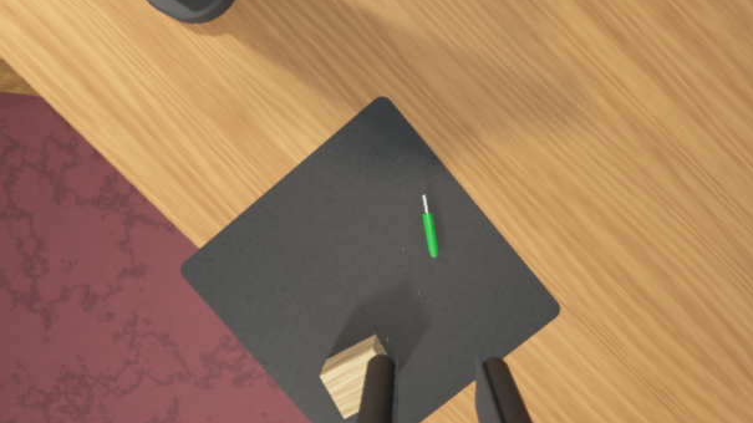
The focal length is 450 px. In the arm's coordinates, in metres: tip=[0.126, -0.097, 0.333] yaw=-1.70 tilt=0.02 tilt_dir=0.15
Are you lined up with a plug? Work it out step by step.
Plug: pixel (430, 229)
Where the gripper would land: (419, 223)
Offset right in the picture ≈ 0.010 m
Offset up in the picture ≈ -0.004 m
Picture right, in the arm's axes = (cos(yaw), sin(yaw)) = (cos(-1.70), sin(-1.70)) = (-0.129, -0.992)
Picture up, in the arm's axes = (-sin(yaw), cos(yaw)) = (0.992, -0.129)
Move = offset right * picture right + offset up * picture up = 0.010 * (-0.129, -0.992) + (-0.004) * (0.992, -0.129) = (-0.005, -0.009) m
New position = tip + move = (0.126, -0.097) + (-0.005, -0.009) = (0.121, -0.106) m
Distance to move = sqrt((-0.005)^2 + (-0.009)^2) = 0.010 m
Lined up (within 0.02 m)? 0.010 < 0.02, so yes
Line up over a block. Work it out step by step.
Block: pixel (350, 373)
Where the gripper would land: (419, 223)
Offset right in the picture ≈ -0.060 m
Offset up in the picture ≈ -0.132 m
Picture right, in the arm's axes = (cos(yaw), sin(yaw)) = (cos(-1.70), sin(-1.70)) = (-0.129, -0.992)
Picture up, in the arm's axes = (-sin(yaw), cos(yaw)) = (0.992, -0.129)
Move = offset right * picture right + offset up * picture up = -0.060 * (-0.129, -0.992) + (-0.132) * (0.992, -0.129) = (-0.123, 0.077) m
New position = tip + move = (0.126, -0.097) + (-0.123, 0.077) = (0.003, -0.020) m
Distance to move = sqrt((-0.123)^2 + 0.077^2) = 0.145 m
Lined up before the move (within 0.02 m)? 0.145 >= 0.02, so no
